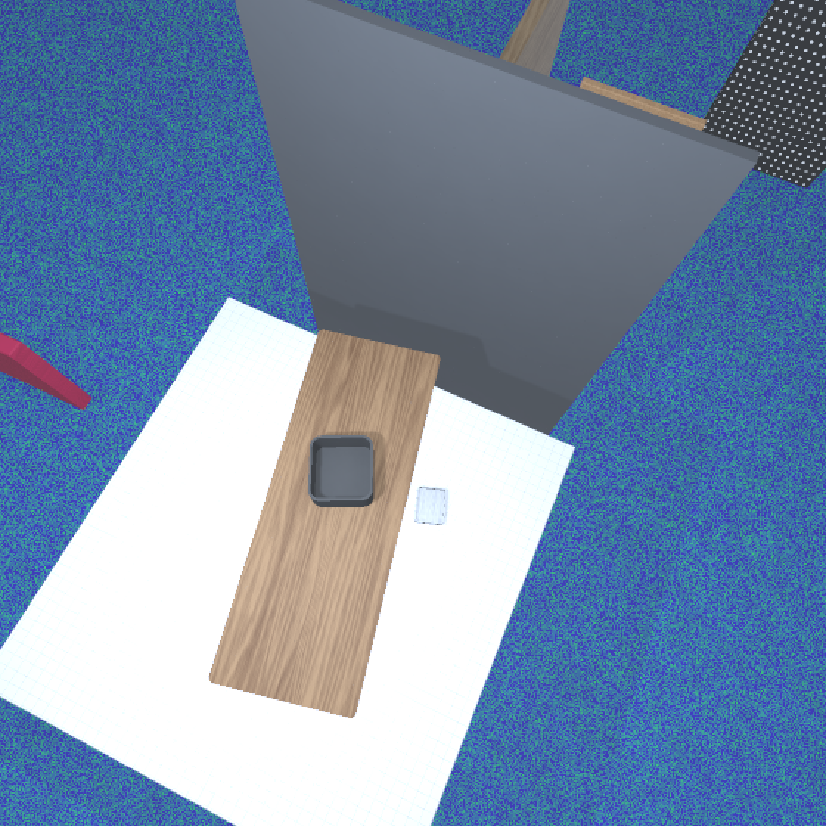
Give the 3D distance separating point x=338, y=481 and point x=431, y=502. 0.180 meters
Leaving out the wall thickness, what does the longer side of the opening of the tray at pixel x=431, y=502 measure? 0.063 meters
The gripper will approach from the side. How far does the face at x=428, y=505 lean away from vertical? 90 deg
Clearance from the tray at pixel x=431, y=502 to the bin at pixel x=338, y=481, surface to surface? 0.079 meters
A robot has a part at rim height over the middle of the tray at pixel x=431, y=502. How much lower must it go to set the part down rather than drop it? 0.008 meters
